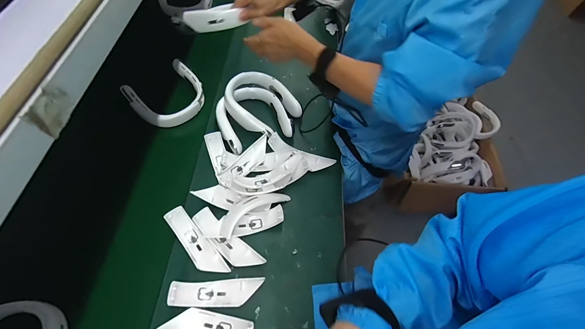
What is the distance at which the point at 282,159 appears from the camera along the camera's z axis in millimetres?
732

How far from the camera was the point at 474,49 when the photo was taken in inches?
14.23

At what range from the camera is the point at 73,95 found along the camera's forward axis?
0.954 feet

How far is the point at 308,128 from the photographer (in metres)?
0.806

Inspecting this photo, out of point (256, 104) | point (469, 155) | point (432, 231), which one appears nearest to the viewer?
point (432, 231)

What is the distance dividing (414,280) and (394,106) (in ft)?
0.871

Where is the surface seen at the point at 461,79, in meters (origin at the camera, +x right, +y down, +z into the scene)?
(0.233, -0.118, 0.375)

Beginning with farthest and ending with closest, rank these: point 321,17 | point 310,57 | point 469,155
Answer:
point 469,155
point 321,17
point 310,57

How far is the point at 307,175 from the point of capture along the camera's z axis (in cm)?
72.0

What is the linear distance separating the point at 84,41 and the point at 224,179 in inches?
14.96

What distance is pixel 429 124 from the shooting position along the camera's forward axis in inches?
61.01

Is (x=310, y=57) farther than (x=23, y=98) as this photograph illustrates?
Yes

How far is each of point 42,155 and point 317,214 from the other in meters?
0.532

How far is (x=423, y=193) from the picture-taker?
1318 mm

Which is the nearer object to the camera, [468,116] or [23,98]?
[23,98]

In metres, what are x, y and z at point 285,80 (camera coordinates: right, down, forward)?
(-0.022, -0.286, 0.917)

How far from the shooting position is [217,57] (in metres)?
0.929

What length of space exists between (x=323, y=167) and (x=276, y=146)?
13.7 centimetres

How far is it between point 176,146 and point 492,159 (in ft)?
5.414

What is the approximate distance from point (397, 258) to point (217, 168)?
50.5 centimetres

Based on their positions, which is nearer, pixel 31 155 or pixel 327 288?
pixel 31 155

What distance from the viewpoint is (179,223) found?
607 mm

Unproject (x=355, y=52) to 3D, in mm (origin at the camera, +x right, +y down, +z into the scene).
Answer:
(127, -225, 547)
